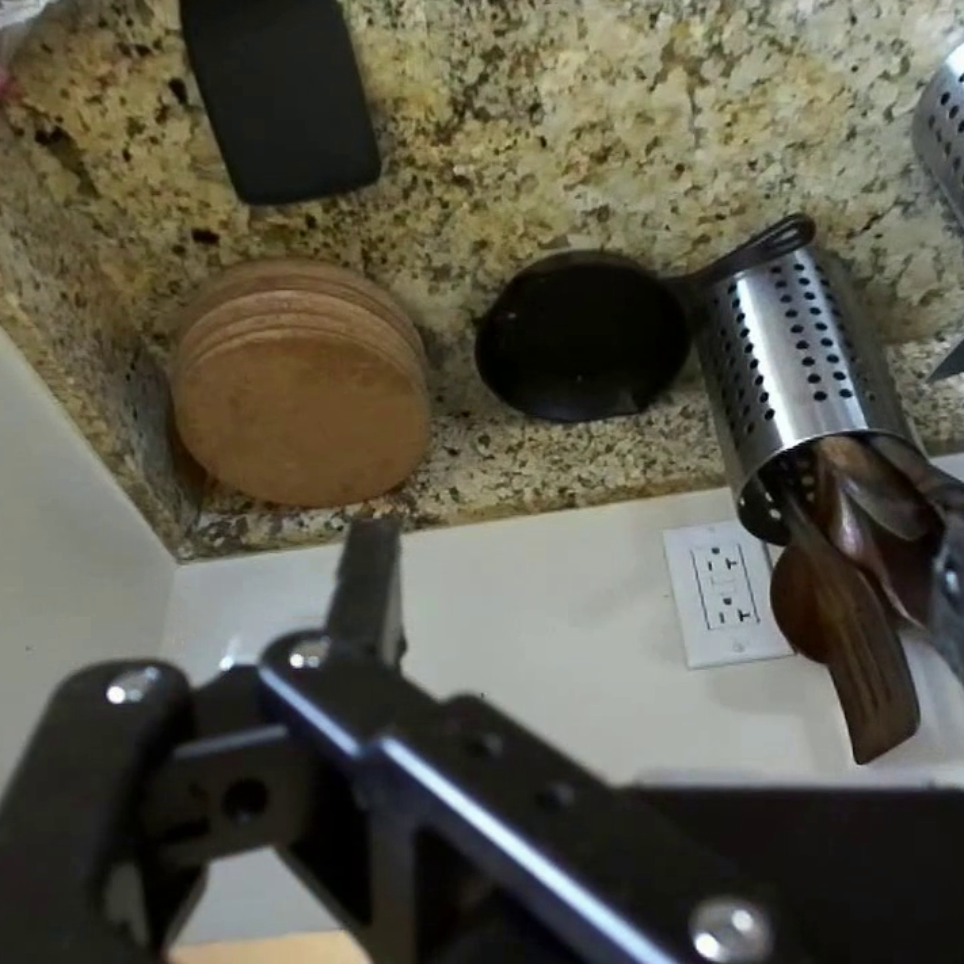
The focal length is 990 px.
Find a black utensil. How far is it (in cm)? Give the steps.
Position in the image: (580, 331)
Opposite edges: (476, 336), (688, 336)
Size in pixels = 688 - 476 = 212 px
Real size ~ 15.5 cm
Depth = focal length * real size / size in pixels = 990 * 15.5 / 212 = 72.4 cm
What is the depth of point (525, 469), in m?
0.780
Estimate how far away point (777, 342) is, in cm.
65.0
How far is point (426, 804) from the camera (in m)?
0.088
